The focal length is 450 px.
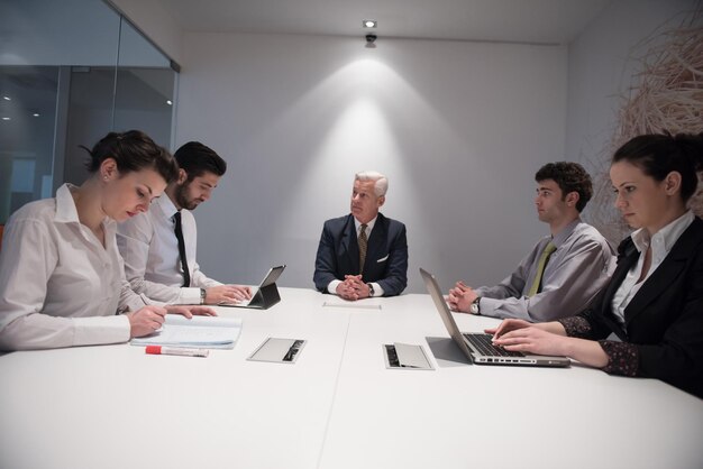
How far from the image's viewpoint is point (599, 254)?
2.30 meters

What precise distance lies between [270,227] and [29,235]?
3.22 meters

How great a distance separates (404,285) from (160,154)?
6.35ft

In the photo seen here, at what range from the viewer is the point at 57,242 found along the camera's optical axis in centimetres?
148

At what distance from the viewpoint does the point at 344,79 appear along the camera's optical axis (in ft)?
15.0

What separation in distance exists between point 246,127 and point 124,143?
9.87ft

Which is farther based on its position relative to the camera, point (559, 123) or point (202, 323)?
point (559, 123)

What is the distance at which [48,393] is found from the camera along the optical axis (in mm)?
1044

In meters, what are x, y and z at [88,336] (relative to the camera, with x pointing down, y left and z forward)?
(0.32, 0.82, 1.42)

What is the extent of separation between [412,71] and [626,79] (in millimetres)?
1913

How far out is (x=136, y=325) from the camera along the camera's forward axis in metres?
1.50

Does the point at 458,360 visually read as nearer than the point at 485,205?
Yes

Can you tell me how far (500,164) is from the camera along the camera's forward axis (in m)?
4.54

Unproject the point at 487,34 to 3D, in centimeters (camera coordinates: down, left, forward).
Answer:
(-193, -131, 437)

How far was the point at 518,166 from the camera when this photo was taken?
453cm

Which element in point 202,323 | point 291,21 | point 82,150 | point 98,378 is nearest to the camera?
point 98,378

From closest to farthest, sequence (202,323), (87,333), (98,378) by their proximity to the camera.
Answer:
(98,378), (87,333), (202,323)

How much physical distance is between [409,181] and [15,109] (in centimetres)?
319

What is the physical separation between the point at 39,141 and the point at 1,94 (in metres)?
0.42

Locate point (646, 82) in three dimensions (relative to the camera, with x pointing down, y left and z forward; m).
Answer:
(-1.03, -1.99, 3.07)

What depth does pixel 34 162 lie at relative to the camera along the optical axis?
2.76 meters

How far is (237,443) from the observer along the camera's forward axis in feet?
2.78

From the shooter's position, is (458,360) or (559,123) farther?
(559,123)
